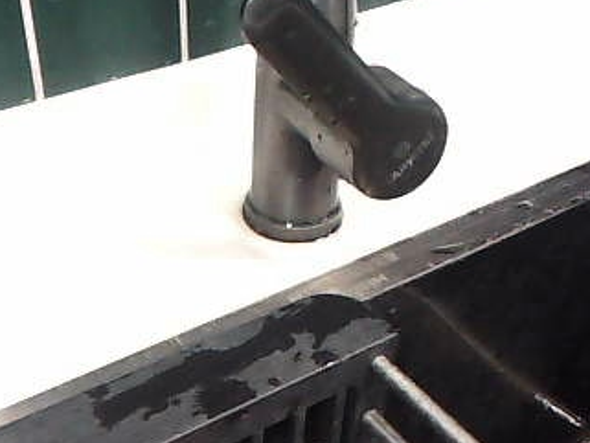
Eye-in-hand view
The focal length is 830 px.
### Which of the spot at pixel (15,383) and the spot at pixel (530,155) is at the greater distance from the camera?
The spot at pixel (530,155).

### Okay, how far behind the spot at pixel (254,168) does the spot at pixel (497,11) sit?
15.0 cm behind.

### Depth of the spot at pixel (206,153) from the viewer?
I'd say 43.2 cm.

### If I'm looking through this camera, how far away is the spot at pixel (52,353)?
Roughly 31.8 cm from the viewpoint.

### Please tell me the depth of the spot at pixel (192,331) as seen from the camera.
33.2 cm or so.

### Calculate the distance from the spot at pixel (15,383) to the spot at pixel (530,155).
About 29.5 cm apart.

